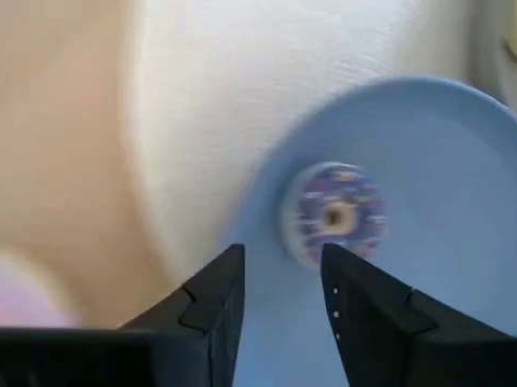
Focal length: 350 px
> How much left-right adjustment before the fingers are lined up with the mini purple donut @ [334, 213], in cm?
right by 3.3 centimeters
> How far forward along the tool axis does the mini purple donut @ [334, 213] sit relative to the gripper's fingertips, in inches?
~2.1 inches
